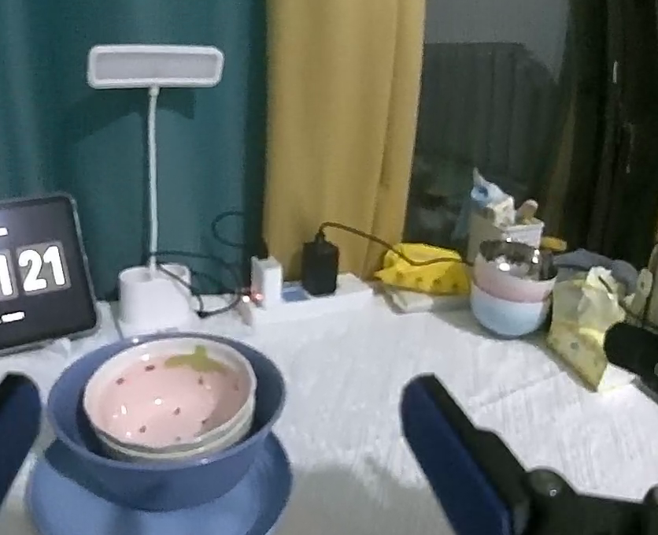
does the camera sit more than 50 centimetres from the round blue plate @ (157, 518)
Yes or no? no
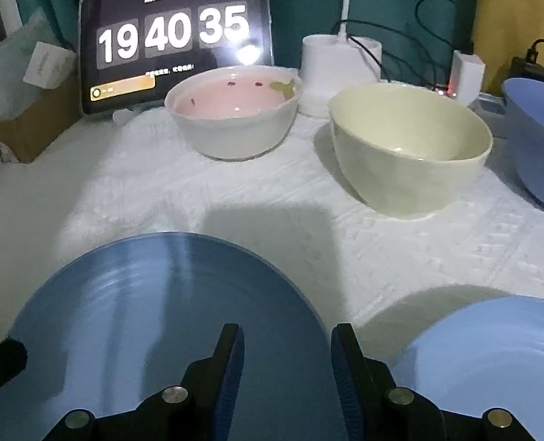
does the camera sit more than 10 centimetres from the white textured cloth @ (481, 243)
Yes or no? yes
